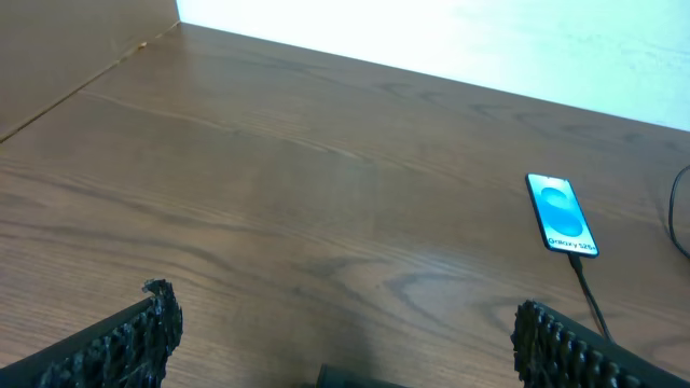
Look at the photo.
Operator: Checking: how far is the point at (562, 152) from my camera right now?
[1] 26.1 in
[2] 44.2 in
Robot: [1]
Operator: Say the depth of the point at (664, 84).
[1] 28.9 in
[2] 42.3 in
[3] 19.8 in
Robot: [1]
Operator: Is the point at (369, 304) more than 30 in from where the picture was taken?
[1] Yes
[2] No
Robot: [2]
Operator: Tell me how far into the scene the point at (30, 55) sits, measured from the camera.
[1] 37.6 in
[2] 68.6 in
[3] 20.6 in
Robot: [3]
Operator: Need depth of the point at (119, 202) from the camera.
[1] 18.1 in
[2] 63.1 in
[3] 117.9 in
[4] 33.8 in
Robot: [1]
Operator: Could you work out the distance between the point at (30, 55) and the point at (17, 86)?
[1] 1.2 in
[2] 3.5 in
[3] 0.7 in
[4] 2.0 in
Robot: [4]
